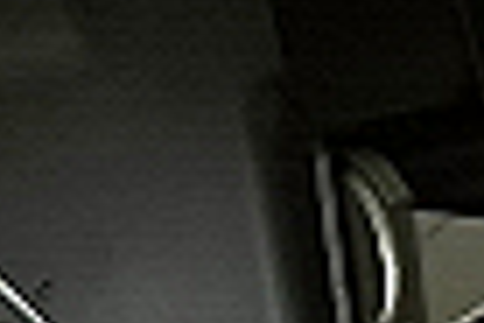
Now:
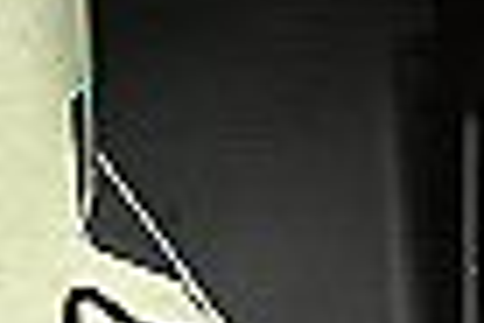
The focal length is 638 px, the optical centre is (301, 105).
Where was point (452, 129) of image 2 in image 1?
[305, 166]
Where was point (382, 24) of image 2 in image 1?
[229, 73]
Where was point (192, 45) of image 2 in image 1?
[43, 119]
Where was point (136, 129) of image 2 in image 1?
out of view
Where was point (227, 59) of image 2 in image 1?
[81, 128]
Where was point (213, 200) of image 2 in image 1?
[84, 267]
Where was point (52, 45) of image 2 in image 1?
out of view
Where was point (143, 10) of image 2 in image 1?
out of view
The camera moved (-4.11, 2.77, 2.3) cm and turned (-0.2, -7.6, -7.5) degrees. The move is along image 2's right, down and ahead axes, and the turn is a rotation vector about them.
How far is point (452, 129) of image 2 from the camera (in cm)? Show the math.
Same point in image 1: (305, 166)
Lens distortion: small
With the camera's turn undone = (305, 166) rotated by (0.2, 7.6, 7.5) degrees = (382, 170)
Shift in x = 382 - 452 = -70 px
Pixels from centre = 382 - 301 = 81 px
Depth = (focal length * move right - pixels from centre * move ahead) / shift = (638 * (-4.11) - 81 * 2.3) / (-70) = (-2622.18 - 186.3) / (-70) = -2808.48 / (-70) = 40.1 cm
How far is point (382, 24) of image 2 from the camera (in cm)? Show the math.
Same point in image 1: (229, 73)
Lens distortion: small
With the camera's turn undone = (229, 73) rotated by (0.2, 7.6, 7.5) degrees = (319, 67)
Shift in x = 319 - 382 = -63 px
Pixels from centre = 319 - 301 = 18 px
Depth = (focal length * move right - pixels from centre * move ahead) / shift = (638 * (-4.11) - 18 * 2.3) / (-63) = (-2622.18 - 41.4) / (-63) = -2663.58 / (-63) = 42.3 cm
